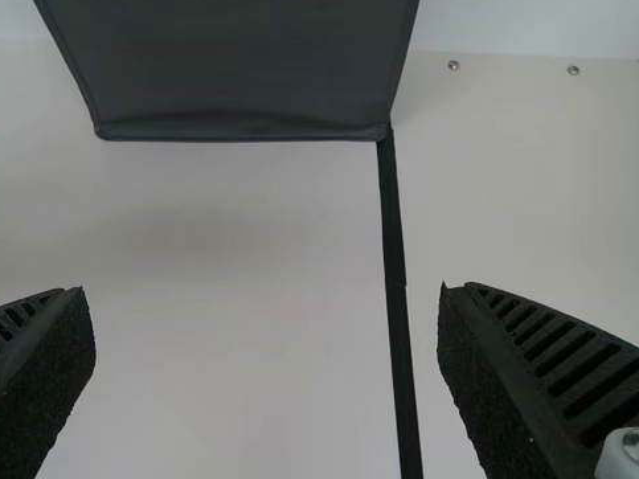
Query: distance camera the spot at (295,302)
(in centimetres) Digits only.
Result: 45.8
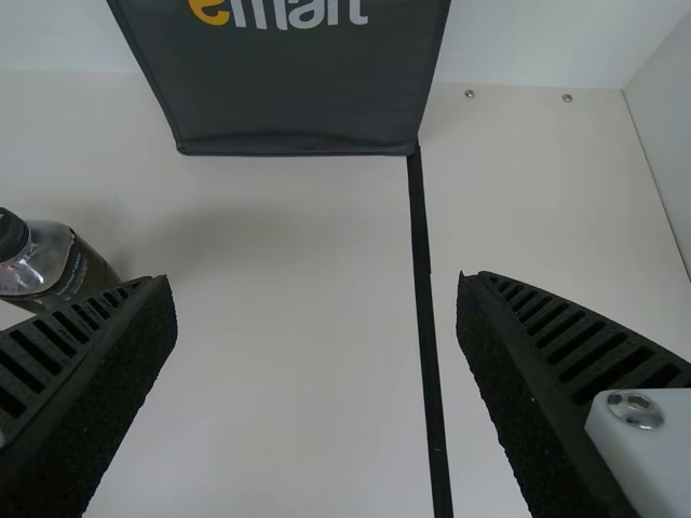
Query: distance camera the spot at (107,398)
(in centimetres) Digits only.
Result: 8.1
